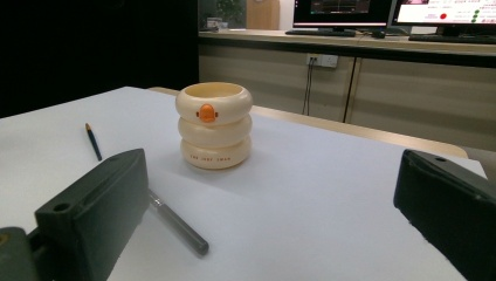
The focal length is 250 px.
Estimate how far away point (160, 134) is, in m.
0.448
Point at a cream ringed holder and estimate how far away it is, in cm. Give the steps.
Pixel: (214, 124)
Edge pixels: (178, 125), (252, 125)
Size in the image = 252 - 178 = 74 px
Real size ≈ 9.7 cm
Depth = focal length · real size / size in the image = 250 · 9.7 / 74 = 32.8 cm
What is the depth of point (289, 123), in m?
0.493
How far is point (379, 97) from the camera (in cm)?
142.2
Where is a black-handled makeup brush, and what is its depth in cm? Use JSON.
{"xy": [177, 224], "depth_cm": 24.3}
